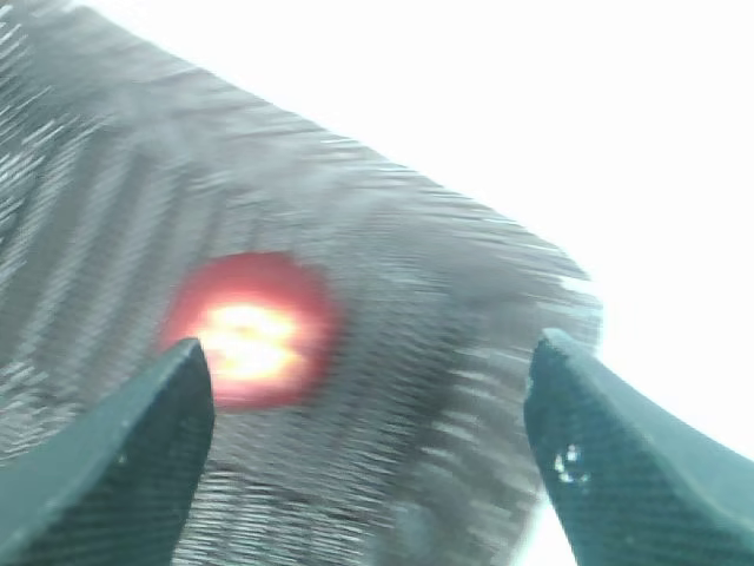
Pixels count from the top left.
the apple at column 251, row 330 side relative to gripper (left/right):
left
the apple at column 251, row 330 distance along gripper axis (centimetres):
8.1
